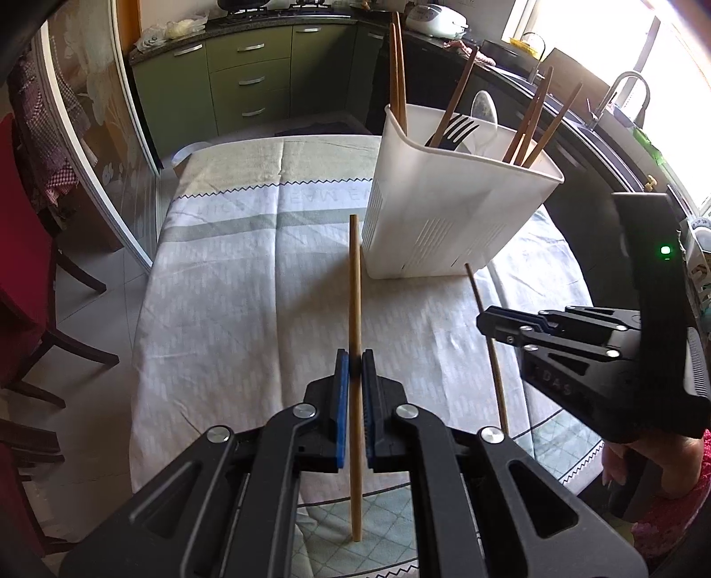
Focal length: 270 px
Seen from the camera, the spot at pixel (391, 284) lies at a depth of 11 inches.
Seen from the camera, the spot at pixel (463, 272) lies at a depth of 11 inches.
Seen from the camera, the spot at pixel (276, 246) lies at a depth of 11 inches.
